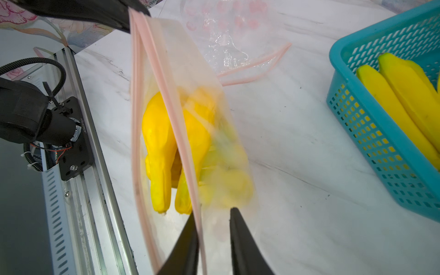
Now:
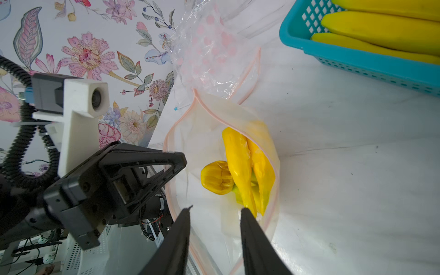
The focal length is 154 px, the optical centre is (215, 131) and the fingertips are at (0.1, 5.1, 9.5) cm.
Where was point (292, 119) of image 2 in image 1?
[276, 133]
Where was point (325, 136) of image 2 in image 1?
[296, 164]
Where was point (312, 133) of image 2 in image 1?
[288, 156]
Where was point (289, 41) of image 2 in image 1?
[336, 61]
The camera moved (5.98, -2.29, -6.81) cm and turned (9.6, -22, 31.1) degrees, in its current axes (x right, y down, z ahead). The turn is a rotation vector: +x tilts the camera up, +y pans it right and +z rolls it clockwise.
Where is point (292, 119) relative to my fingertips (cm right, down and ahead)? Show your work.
Match in image 1: (276, 133)
Lens distortion: small
With the camera's turn undone = (276, 133) rotated by (-9.6, 22, -31.1) degrees = (355, 103)
Shift in x = 355 − 292 = 63 px
Pixels from centre = 355 − 215 = 140 px
Depth = (focal length × move right − pixels from centre × move ahead) / shift = (154 × 5.98 − 140 × (-6.81)) / 63 = (920.92 − (-953.4)) / 63 = 1874.32 / 63 = 29.8 cm
Right of the camera = (x − centre x) × depth / focal length = (292 − 215) × 29.8 / 154 = 14.9 cm
Down from the camera = (y − centre y) × depth / focal length = (119 − 131) × 29.8 / 154 = -2.3 cm
Offset = (right, down, depth) − fingertips = (14.9, -2.3, 29.8) − (0.1, 5.1, 9.5) = (14.8, -7.4, 20.3) cm
Between the fingers? no
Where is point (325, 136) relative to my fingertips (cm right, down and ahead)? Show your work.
Match in image 1: (296, 164)
Lens distortion: small
With the camera's turn undone = (296, 164) rotated by (-9.6, 22, -31.1) degrees = (417, 121)
Shift in x = 417 − 325 = 92 px
Pixels from centre = 417 − 215 = 202 px
Depth = (focal length × move right − pixels from centre × move ahead) / shift = (154 × 5.98 − 202 × (-6.81)) / 92 = (920.92 − (-1375.62)) / 92 = 2296.54 / 92 = 25.0 cm
Right of the camera = (x − centre x) × depth / focal length = (325 − 215) × 25.0 / 154 = 17.9 cm
Down from the camera = (y − centre y) × depth / focal length = (136 − 131) × 25.0 / 154 = 0.8 cm
Offset = (right, down, depth) − fingertips = (17.9, 0.8, 25.0) − (0.1, 5.1, 9.5) = (17.8, -4.3, 15.5) cm
Between the fingers? no
